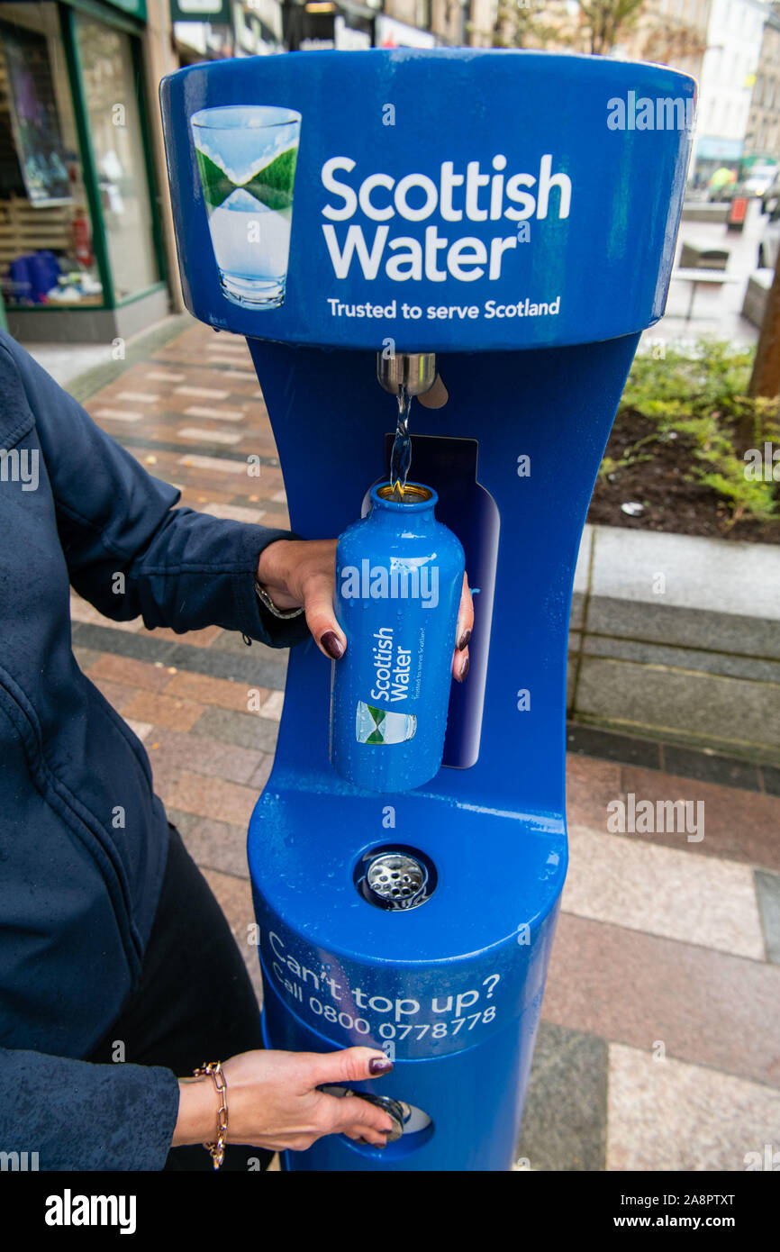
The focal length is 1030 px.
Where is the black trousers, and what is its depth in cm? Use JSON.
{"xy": [189, 999], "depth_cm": 88.0}
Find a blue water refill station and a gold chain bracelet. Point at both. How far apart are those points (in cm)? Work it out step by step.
Blue water refill station: at (515, 447), depth ≈ 72.2 cm
Gold chain bracelet: at (222, 1113), depth ≈ 67.3 cm
Gap in the image plane ≈ 48.6 cm
Depth gap = 72.2 − 67.3 = 4.9 cm
Straight-line distance = √(gap in the image plane² + depth gap²) = √(48.6² + 4.9²) = 48.8 cm
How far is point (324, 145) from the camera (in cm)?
51.4
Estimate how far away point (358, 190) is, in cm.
51.7
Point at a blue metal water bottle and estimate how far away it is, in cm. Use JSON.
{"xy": [394, 641], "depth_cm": 66.5}
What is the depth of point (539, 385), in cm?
69.5
